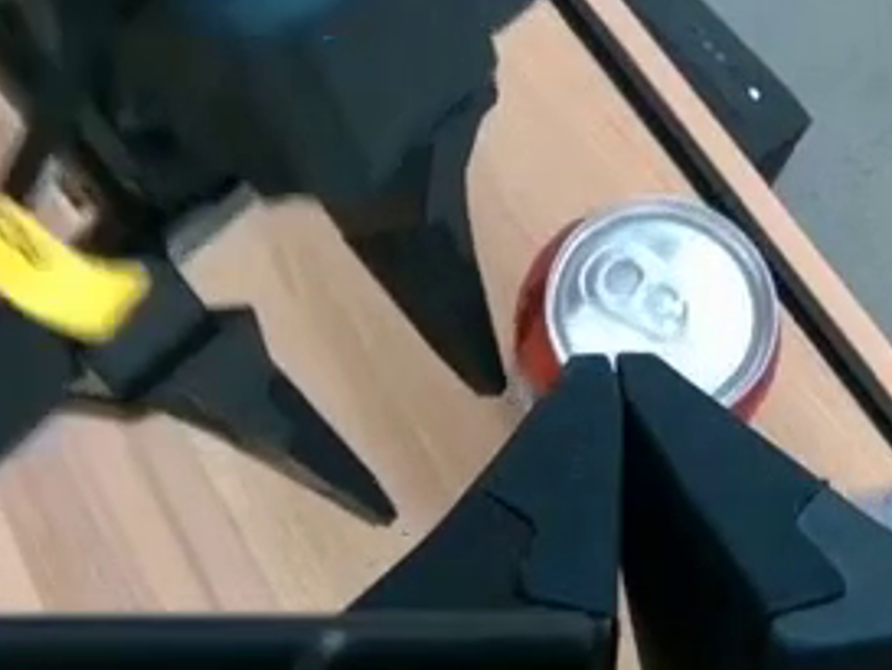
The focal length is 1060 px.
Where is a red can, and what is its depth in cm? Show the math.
Location: (651, 276)
Opposite edges: (520, 289), (780, 317)
Size in pixels = sqrt((780 - 520)**2 + (317 - 289)**2) = 262 px
True size ~ 6.2 cm
Depth = focal length * true size / size in pixels = 1060 * 6.2 / 262 = 25.1 cm
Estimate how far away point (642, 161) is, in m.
0.396
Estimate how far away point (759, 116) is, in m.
0.850
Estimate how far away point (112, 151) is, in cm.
19.9
